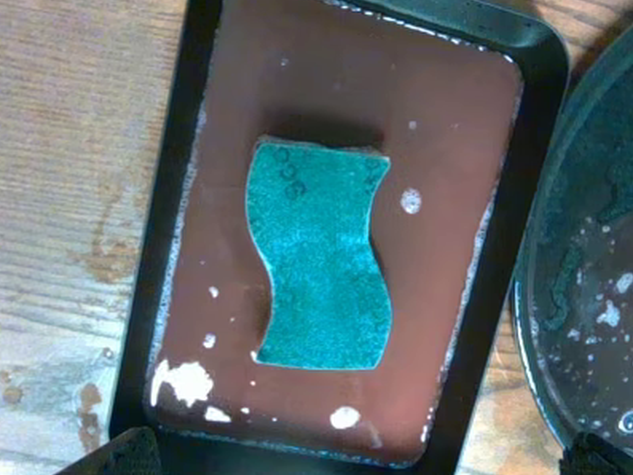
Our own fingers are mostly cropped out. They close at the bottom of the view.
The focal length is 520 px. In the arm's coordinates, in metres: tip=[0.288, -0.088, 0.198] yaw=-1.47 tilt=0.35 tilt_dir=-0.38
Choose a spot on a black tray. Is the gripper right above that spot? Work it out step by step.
Black tray: at (538, 86)
Going straight down, the gripper lands at: (302, 290)
Gap right in the picture ≈ 0.133 m
Gap up in the picture ≈ 0.112 m
Picture right, in the arm's axes = (cos(yaw), sin(yaw)) = (cos(-1.47), sin(-1.47)) = (0.101, -0.995)
Picture up, in the arm's axes = (-sin(yaw), cos(yaw)) = (0.995, 0.101)
Move = gap right × picture right + gap up × picture up = 0.133 × (0.101, -0.995) + 0.112 × (0.995, 0.101) = (0.125, -0.121) m
New position = tip + move = (0.288, -0.088) + (0.125, -0.121) = (0.413, -0.209) m
Distance to move = √(0.125² + (-0.121)²) = 0.174 m
Lined up (within 0.02 m)? 0.174 ≥ 0.02, so no
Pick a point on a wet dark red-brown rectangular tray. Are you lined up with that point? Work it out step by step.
Wet dark red-brown rectangular tray: at (469, 147)
Going straight down, the gripper lands at: (302, 290)
Gap right in the picture ≈ 0.097 m
Gap up in the picture ≈ 0.079 m
Picture right, in the arm's axes = (cos(yaw), sin(yaw)) = (cos(-1.47), sin(-1.47)) = (0.101, -0.995)
Picture up, in the arm's axes = (-sin(yaw), cos(yaw)) = (0.995, 0.101)
Move = gap right × picture right + gap up × picture up = 0.097 × (0.101, -0.995) + 0.079 × (0.995, 0.101) = (0.088, -0.089) m
New position = tip + move = (0.288, -0.088) + (0.088, -0.089) = (0.376, -0.177) m
Distance to move = √(0.088² + (-0.089)²) = 0.125 m
Lined up (within 0.02 m)? 0.125 ≥ 0.02, so no
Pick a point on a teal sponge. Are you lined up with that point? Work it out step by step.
Teal sponge: at (319, 249)
Going straight down, the gripper lands at: (302, 290)
Gap right in the picture ≈ 0.008 m
Gap up in the picture ≈ 0.022 m
Picture right, in the arm's axes = (cos(yaw), sin(yaw)) = (cos(-1.47), sin(-1.47)) = (0.101, -0.995)
Picture up, in the arm's axes = (-sin(yaw), cos(yaw)) = (0.995, 0.101)
Move = gap right × picture right + gap up × picture up = 0.008 × (0.101, -0.995) + 0.022 × (0.995, 0.101) = (0.023, -0.006) m
New position = tip + move = (0.288, -0.088) + (0.023, -0.006) = (0.311, -0.094) m
Distance to move = √(0.023² + (-0.006)²) = 0.024 m
Lined up (within 0.02 m)? 0.024 ≥ 0.02, so no
